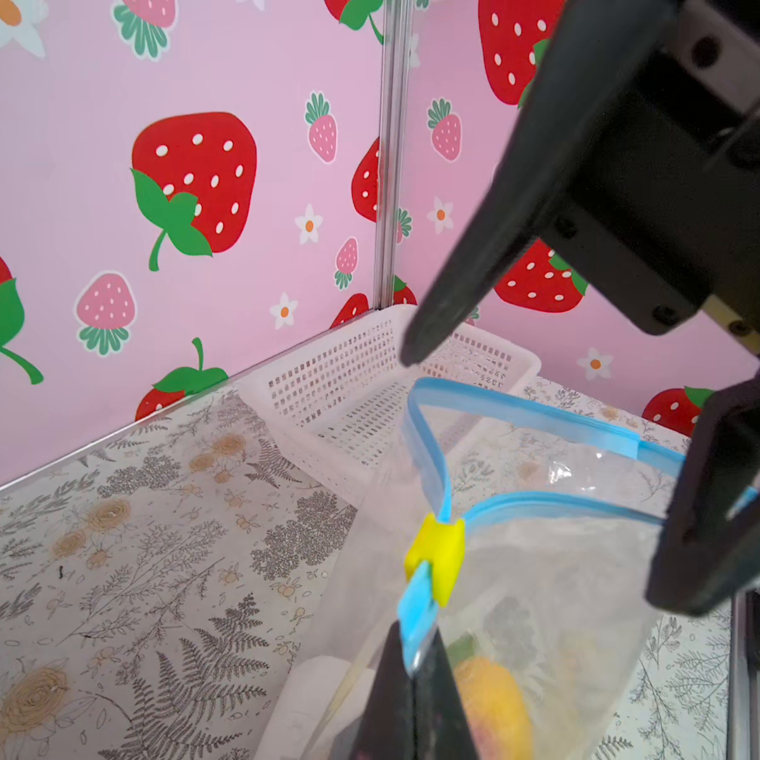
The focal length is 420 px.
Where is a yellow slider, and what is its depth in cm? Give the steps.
Location: (436, 556)
Edge pixels: (410, 547), (461, 567)
Size in the image = sqrt((461 - 410)**2 + (567 - 547)**2) = 55 px
Physical size ~ 1.2 cm
Distance from the camera = focal length * physical size / size in the image = 420 * 1.2 / 55 = 9.2 cm
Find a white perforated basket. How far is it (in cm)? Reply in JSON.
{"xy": [352, 385], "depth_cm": 66.3}
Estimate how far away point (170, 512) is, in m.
0.48
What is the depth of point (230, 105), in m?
0.57
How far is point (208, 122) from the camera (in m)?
0.56
